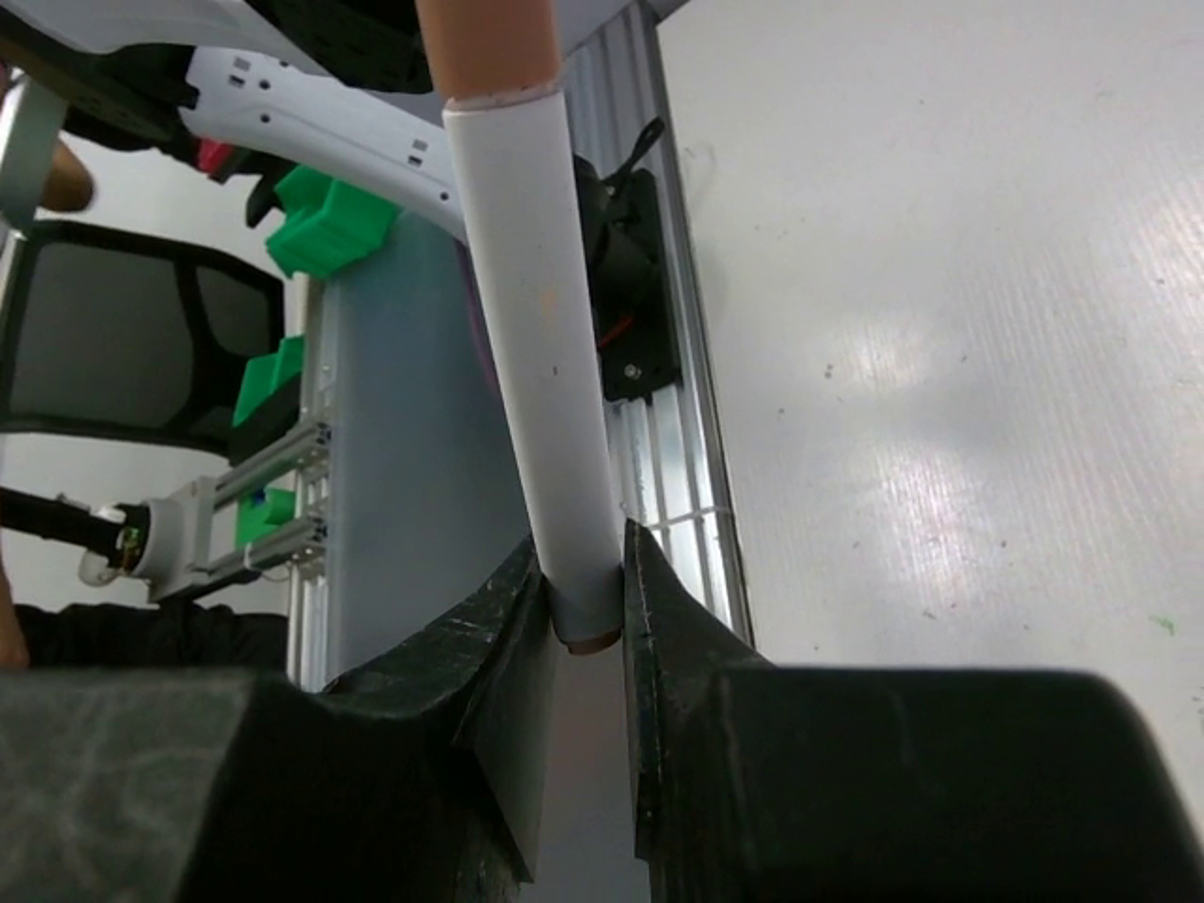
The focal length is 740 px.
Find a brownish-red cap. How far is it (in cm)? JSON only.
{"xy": [486, 46], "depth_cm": 7.5}
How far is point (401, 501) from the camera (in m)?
0.759
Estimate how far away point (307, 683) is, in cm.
79.5
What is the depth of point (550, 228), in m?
0.085
